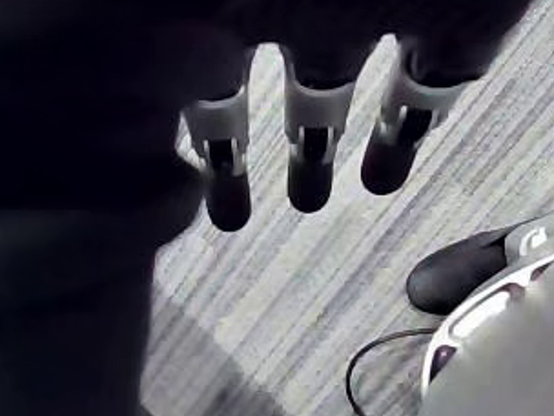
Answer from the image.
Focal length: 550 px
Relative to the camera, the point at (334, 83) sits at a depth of 132 mm.
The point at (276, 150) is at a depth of 704 mm.
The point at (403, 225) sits 637 mm from the camera.
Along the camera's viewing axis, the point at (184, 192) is 65 mm out.
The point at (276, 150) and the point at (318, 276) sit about 164 mm from each other.
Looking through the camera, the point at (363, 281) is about 645 mm away.
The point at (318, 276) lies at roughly 664 mm from the camera.
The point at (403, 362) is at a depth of 614 mm.
